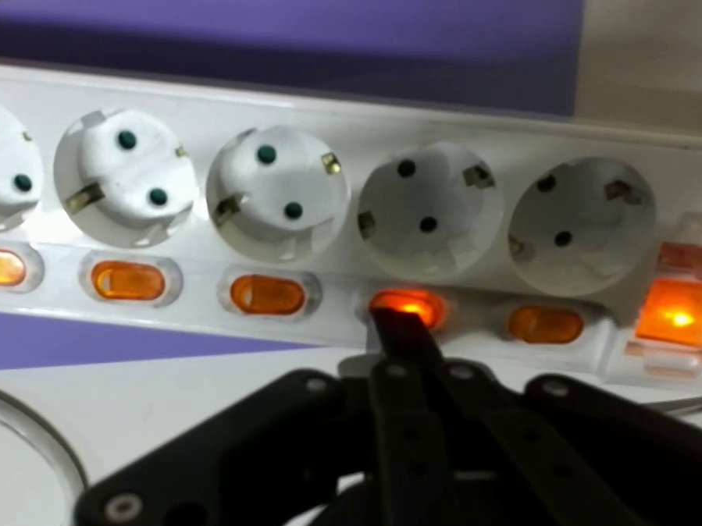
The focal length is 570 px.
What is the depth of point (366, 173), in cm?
15.5
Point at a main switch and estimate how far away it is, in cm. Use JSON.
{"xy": [682, 313], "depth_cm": 16.9}
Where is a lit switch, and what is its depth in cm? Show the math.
Pixel: (427, 306)
Edge pixels: (379, 292), (445, 315)
Span in pixels = sqrt((445 - 379)^2 + (315 - 292)^2) = 70 px
Physical span: about 2.1 cm
Depth = focal length * physical span / span in pixels = 570 * 2.1 / 70 = 17.1 cm
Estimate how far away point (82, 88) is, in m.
0.149
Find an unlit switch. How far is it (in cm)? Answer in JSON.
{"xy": [546, 324], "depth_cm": 17.2}
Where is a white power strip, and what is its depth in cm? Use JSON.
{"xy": [198, 255], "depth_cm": 16.7}
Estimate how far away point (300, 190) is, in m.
0.174
